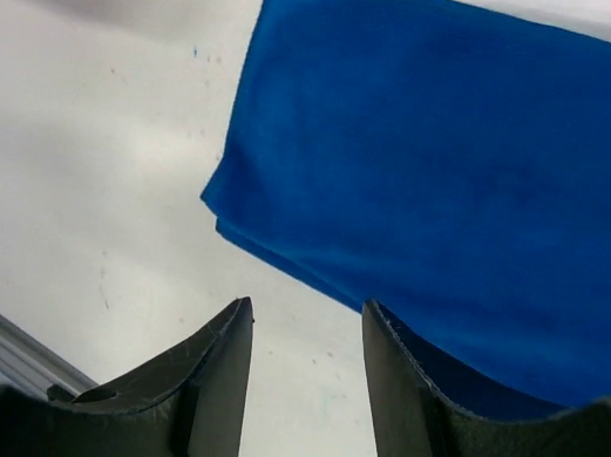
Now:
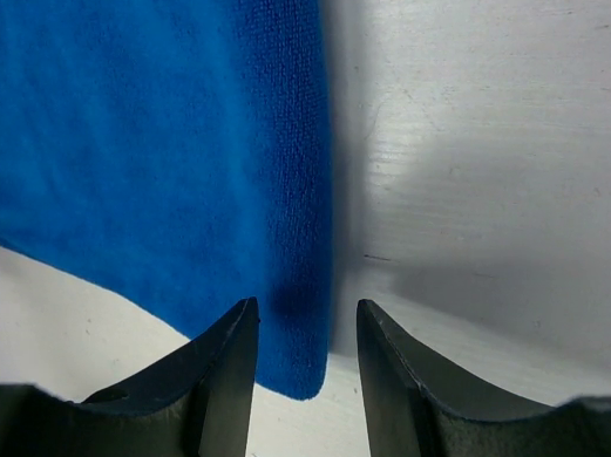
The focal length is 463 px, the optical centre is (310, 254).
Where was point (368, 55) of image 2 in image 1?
out of view
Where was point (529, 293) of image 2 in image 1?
out of view
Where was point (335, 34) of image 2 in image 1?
out of view
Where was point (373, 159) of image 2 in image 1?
out of view
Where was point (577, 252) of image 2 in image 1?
out of view
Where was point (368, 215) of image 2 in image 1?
out of view
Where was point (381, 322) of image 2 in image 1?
on the gripper
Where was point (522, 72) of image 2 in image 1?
out of view
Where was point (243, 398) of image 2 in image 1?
on the gripper
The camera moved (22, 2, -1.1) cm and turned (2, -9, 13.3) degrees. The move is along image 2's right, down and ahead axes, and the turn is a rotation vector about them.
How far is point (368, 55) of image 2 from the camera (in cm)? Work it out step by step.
In image 1: out of view, so can't triangulate
Depth by eye ≈ 12.5 cm
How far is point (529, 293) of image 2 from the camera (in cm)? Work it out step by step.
In image 1: out of view, so can't triangulate
Depth by eye ≈ 13.1 cm
